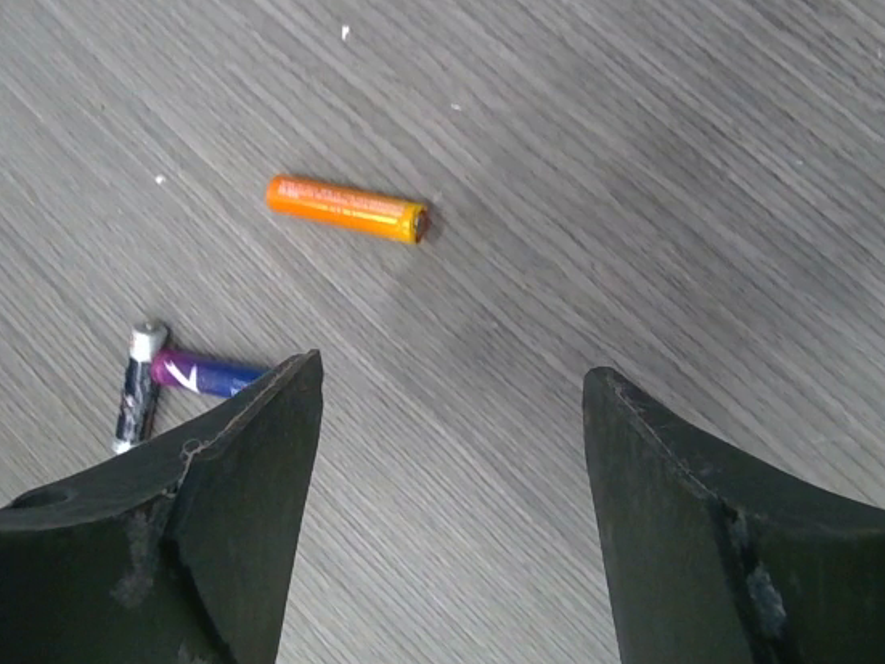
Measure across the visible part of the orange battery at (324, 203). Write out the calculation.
Physical size ≈ 4.5 cm
Edge pixels: (266, 191), (427, 226)
Size in pixels = √((427 - 266)² + (226 - 191)²) = 165 px
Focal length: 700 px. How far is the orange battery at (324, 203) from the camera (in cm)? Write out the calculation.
Depth = focal length × physical size / size in pixels = 700 × 4.5 / 165 = 19.1 cm
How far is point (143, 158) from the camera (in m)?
0.21
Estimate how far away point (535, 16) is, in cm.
16.5
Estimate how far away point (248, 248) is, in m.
0.20
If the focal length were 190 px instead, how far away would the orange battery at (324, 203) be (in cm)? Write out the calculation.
Depth = focal length × physical size / size in pixels = 190 × 4.5 / 165 = 5.2 cm
